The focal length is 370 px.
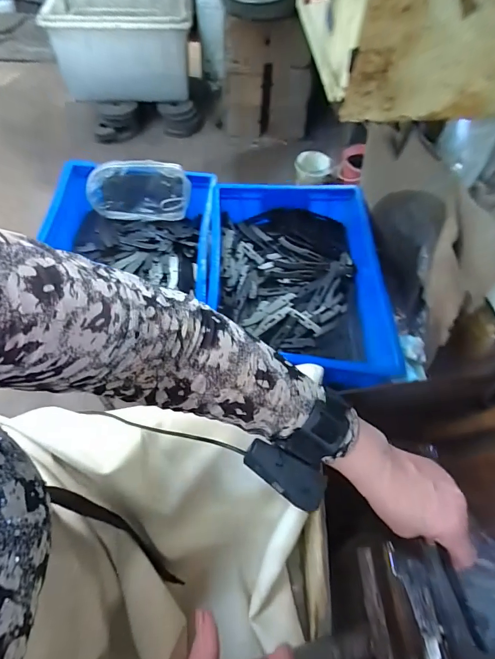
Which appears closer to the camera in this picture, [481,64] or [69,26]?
[481,64]

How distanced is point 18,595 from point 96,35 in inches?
87.27

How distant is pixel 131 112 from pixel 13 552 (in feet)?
7.639

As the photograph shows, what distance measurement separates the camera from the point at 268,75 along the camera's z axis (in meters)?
2.093

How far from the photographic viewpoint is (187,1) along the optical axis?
1.744m

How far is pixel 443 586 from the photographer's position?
455mm

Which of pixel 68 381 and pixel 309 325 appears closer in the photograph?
pixel 68 381

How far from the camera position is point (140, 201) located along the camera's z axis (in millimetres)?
753

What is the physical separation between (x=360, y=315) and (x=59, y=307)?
0.598 m

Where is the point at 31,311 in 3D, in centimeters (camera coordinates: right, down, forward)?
(-10.9, -0.9, 18.5)

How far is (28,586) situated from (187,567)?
0.845 feet

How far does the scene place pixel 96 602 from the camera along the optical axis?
1.050 feet

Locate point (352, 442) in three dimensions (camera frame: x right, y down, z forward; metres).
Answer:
(0.090, 0.096, 0.312)

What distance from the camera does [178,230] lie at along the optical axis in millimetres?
770

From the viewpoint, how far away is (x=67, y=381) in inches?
8.79

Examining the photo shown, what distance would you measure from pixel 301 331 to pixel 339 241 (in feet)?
0.739

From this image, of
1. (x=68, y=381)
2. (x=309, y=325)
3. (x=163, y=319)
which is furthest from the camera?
(x=309, y=325)

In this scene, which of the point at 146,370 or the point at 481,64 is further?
the point at 481,64

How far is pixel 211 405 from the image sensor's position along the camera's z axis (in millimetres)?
295

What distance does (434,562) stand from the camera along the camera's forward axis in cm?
45.8

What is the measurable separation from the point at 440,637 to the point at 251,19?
227.3 cm

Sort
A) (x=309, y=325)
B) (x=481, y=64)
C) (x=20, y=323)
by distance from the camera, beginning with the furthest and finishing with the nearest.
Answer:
(x=309, y=325), (x=481, y=64), (x=20, y=323)

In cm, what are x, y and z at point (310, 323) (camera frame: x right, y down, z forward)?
(11.6, -1.1, 67.0)
